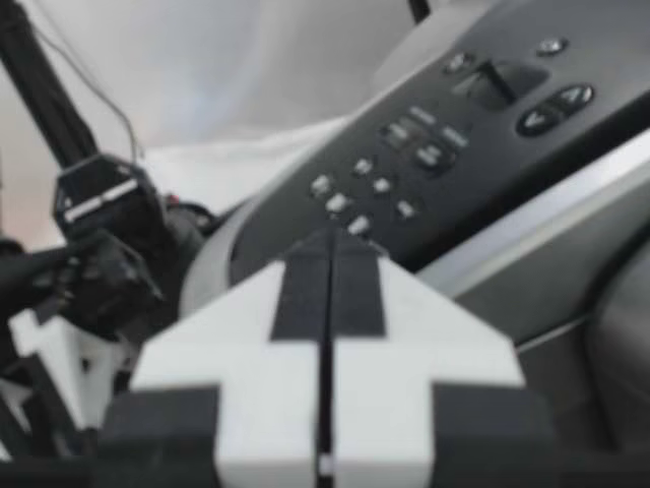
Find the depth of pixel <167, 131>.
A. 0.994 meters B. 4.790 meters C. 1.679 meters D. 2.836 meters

A

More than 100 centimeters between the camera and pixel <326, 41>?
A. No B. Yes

A

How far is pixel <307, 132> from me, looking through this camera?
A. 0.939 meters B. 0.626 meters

A

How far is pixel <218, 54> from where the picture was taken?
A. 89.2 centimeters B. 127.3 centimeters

A

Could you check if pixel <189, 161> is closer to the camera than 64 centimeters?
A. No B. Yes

A

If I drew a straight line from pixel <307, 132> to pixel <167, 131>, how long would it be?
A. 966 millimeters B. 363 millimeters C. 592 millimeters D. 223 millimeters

D

